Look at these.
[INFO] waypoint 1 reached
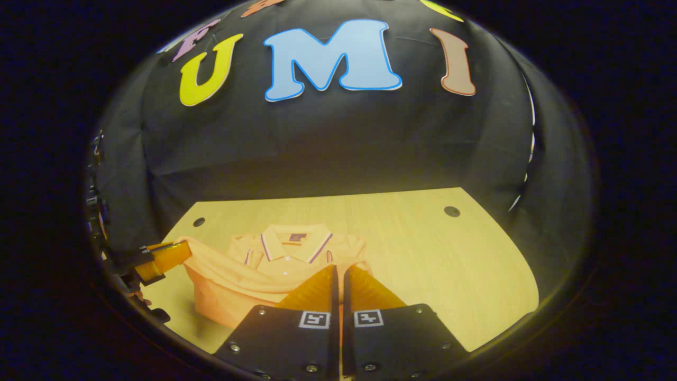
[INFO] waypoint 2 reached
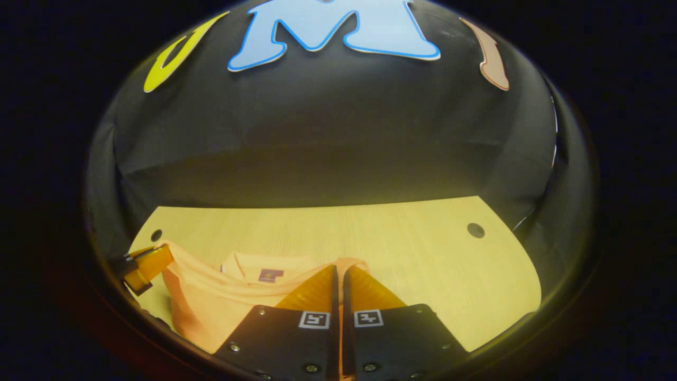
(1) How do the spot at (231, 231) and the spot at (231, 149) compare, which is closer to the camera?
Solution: the spot at (231, 149)
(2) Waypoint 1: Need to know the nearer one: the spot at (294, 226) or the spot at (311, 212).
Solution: the spot at (294, 226)
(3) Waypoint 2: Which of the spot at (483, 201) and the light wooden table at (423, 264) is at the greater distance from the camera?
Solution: the spot at (483, 201)
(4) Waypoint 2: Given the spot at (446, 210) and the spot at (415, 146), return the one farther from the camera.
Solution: the spot at (446, 210)
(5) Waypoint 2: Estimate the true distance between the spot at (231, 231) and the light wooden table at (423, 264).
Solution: 399 mm
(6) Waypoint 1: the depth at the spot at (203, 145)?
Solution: 415 mm
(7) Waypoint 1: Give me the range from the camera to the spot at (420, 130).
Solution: 401 mm
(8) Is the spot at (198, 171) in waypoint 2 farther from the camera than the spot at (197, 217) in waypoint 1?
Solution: no
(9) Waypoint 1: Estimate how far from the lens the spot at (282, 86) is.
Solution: 327 mm
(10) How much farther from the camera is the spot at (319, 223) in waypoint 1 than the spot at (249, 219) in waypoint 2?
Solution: 97 mm
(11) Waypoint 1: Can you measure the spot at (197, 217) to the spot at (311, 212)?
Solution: 466 mm
